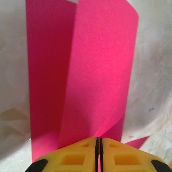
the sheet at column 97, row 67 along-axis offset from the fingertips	0.05 meters.
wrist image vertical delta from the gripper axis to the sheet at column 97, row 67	0.04 meters up.
